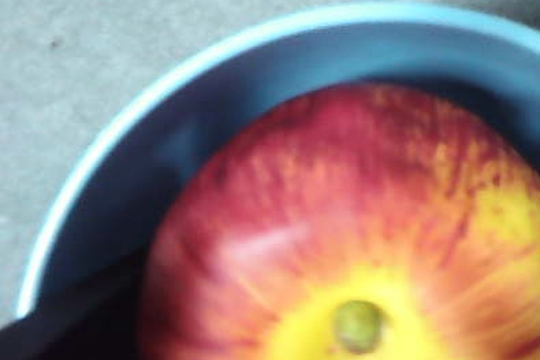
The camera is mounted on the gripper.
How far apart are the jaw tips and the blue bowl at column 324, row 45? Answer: 4.5 centimeters
